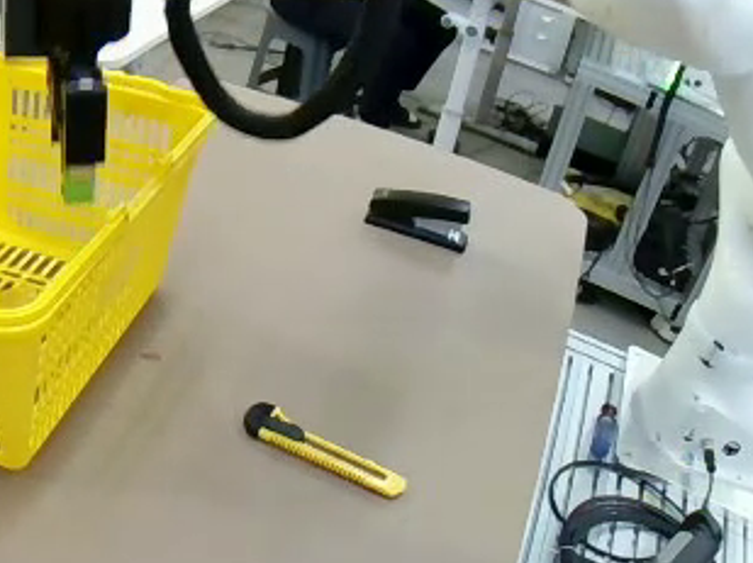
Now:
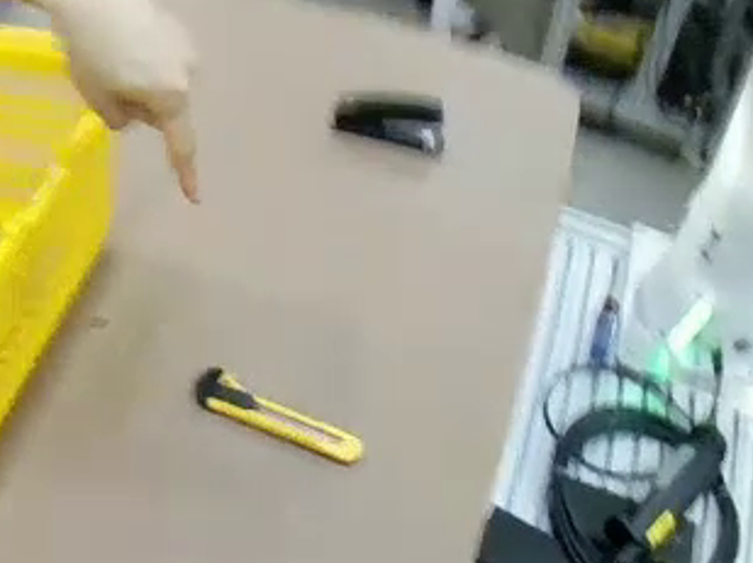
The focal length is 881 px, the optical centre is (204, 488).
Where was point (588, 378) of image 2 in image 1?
[589, 474]
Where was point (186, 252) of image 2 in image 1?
[236, 306]
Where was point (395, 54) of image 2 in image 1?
[428, 164]
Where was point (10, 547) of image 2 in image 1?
[59, 542]
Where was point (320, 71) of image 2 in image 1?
[358, 171]
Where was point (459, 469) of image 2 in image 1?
[493, 513]
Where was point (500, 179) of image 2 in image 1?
[520, 279]
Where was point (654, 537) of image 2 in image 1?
out of view
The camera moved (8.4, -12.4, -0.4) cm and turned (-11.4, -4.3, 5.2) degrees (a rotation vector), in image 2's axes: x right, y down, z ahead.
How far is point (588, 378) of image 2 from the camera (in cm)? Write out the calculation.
Same point in image 1: (589, 474)
Lens distortion: too large to triangulate
Depth ≈ 89.3 cm
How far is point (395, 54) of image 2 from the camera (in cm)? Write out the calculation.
Same point in image 1: (428, 164)
Lens distortion: too large to triangulate
Depth ≈ 94.7 cm
